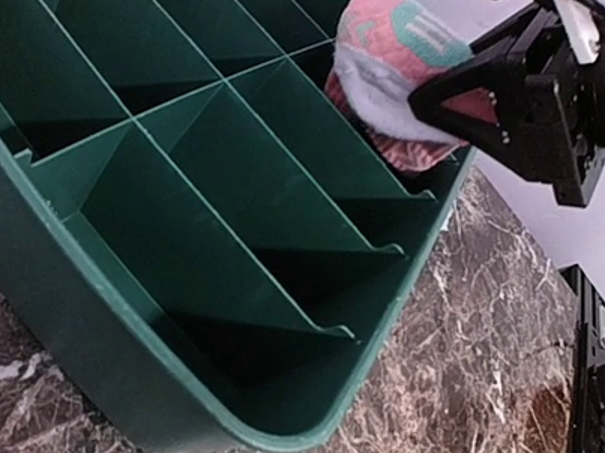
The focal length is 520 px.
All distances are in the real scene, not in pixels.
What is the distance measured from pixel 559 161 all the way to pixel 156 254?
0.543ft

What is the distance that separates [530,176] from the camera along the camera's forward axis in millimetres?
219

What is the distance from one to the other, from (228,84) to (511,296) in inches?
13.54

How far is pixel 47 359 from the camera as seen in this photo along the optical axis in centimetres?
17.9

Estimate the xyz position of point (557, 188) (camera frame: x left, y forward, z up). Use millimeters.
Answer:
(-106, 196, 15)

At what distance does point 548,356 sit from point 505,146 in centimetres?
30.0

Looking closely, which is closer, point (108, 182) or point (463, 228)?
point (108, 182)

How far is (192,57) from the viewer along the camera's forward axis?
222 mm

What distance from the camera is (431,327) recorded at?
0.346 meters

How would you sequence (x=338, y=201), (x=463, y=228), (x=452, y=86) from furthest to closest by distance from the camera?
(x=463, y=228) > (x=338, y=201) > (x=452, y=86)

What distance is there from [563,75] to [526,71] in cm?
1.8

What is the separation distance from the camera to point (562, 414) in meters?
0.406

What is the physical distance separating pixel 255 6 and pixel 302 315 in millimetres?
224

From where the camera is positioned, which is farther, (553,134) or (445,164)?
(445,164)

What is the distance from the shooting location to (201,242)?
188mm

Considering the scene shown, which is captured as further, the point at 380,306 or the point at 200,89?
the point at 200,89

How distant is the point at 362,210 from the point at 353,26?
0.097 m

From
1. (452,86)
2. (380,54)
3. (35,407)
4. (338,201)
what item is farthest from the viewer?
(338,201)

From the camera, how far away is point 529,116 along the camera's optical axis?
0.618 ft

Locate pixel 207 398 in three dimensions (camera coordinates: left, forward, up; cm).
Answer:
(2.4, 12.5, -4.4)

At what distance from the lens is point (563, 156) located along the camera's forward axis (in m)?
0.183

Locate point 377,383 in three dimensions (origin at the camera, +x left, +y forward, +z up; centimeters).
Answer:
(-4.3, 28.7, -9.1)

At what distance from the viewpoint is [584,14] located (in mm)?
167
